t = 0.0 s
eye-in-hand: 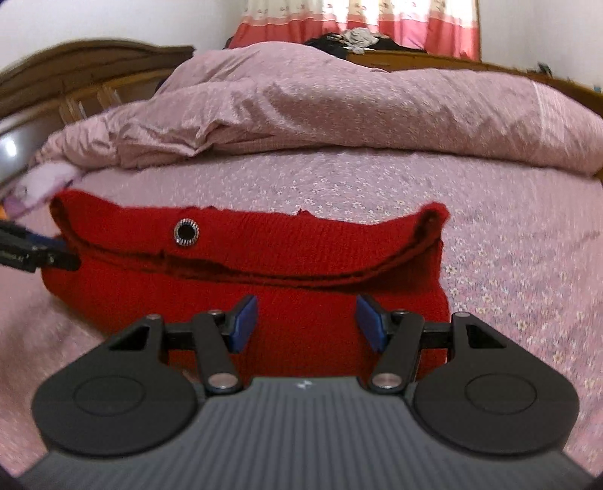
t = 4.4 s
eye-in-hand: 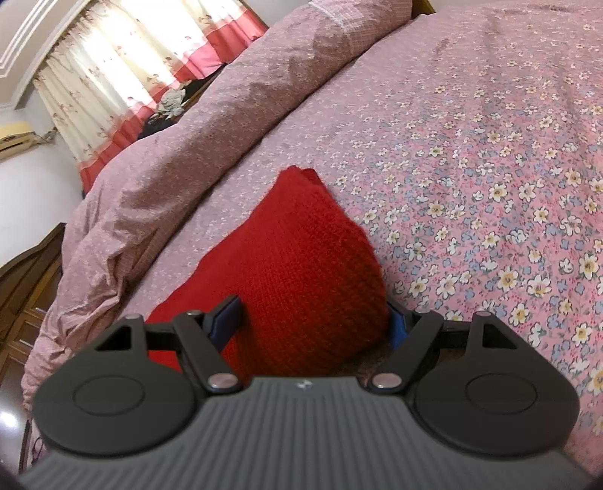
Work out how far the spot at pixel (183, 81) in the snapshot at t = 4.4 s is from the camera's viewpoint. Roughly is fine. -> ~86 inches
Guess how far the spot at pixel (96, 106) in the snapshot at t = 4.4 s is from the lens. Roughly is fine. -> ~74 inches
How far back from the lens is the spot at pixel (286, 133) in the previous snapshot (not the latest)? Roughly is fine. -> ~22 inches
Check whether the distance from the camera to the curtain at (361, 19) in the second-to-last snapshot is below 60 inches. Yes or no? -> no
